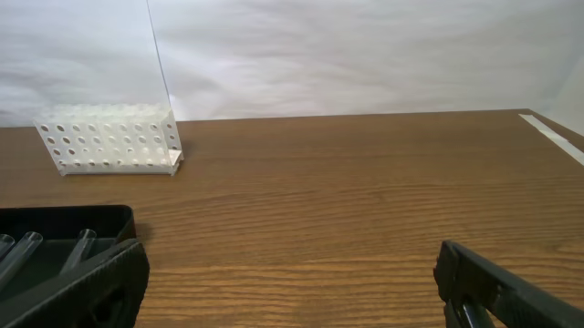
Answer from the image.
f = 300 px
**What's the spacing between the jaw tips and the test tube at (21, 251) in centimetres?**
35.6 cm

**How far to the left or right of where the gripper is pointing is the white rack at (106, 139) in centimetres?**
left: 28.7 cm

